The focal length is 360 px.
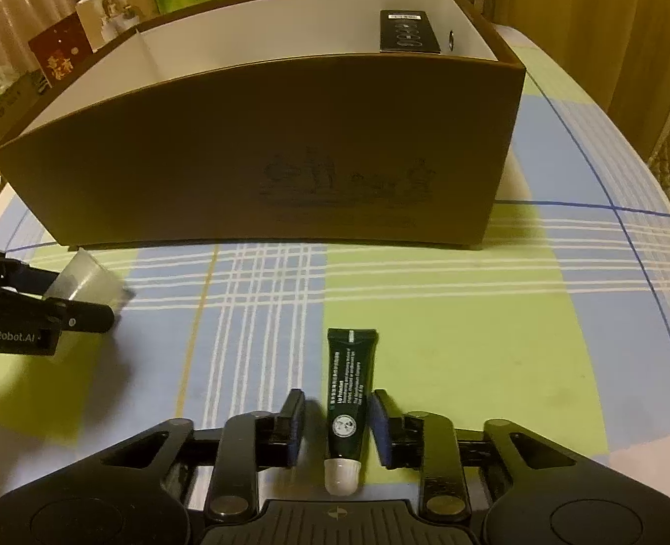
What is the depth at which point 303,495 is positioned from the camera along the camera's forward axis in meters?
0.131

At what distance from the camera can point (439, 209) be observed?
18.1 cm

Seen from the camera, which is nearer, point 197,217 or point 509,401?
point 509,401

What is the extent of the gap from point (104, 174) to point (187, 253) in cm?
7.5

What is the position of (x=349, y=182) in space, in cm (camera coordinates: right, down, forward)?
(0.7, -4.3, 17.3)

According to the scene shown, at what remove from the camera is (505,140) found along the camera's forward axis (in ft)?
0.455

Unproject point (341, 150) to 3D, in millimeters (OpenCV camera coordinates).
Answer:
(3, -54, 158)

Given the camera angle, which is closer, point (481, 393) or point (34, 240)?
point (481, 393)

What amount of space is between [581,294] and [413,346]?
0.107 meters

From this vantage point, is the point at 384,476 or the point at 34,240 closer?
the point at 384,476

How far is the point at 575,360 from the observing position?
0.510 feet

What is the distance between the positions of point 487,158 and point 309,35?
0.255 m

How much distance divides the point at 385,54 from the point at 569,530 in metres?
0.146

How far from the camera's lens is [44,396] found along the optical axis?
6.77 inches

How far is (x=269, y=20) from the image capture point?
0.957 feet

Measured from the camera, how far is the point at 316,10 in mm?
282

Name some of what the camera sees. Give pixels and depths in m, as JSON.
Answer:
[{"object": "brown box", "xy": [289, 166], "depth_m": 0.168}, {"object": "cup", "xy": [89, 279], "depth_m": 0.187}, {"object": "dark green tube", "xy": [349, 394], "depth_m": 0.130}]

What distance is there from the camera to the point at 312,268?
206 millimetres
